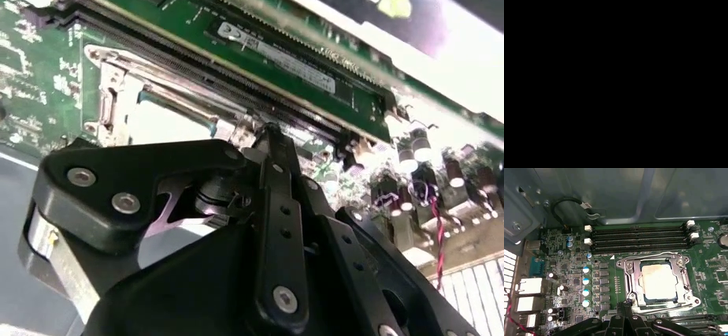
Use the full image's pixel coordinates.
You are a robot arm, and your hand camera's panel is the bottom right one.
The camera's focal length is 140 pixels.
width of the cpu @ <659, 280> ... 0.050 m.
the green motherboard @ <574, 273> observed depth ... 0.188 m.
